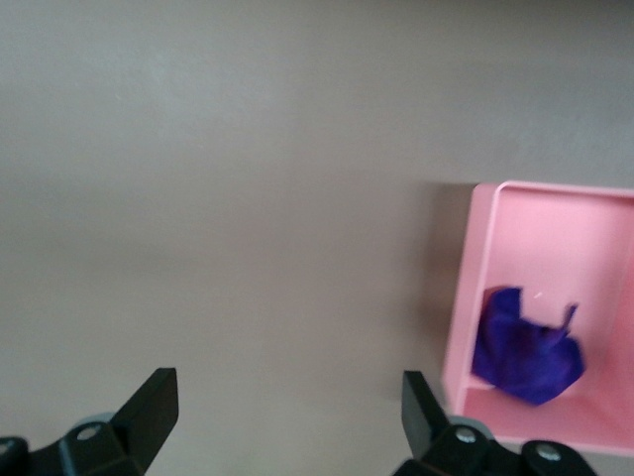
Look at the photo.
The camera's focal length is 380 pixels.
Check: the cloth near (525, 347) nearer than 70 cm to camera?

Yes

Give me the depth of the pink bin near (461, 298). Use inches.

Estimated at 20.4 in.

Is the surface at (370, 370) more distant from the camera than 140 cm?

No

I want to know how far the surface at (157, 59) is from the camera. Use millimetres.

Approximately 499 mm.

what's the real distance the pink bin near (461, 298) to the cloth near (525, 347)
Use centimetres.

About 10.0 cm, straight-line.

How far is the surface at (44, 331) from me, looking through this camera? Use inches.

23.4 in from the camera.

